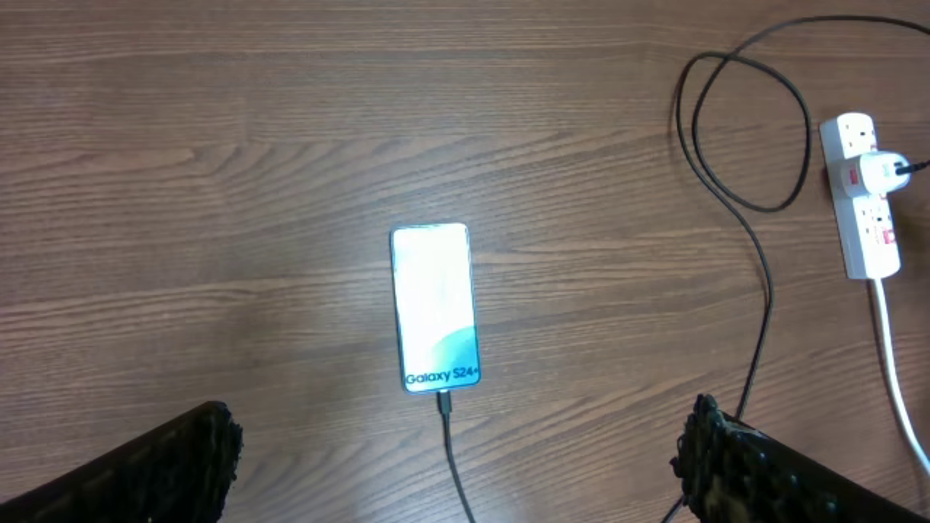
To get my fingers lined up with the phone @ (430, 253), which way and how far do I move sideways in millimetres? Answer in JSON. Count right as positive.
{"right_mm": -34}
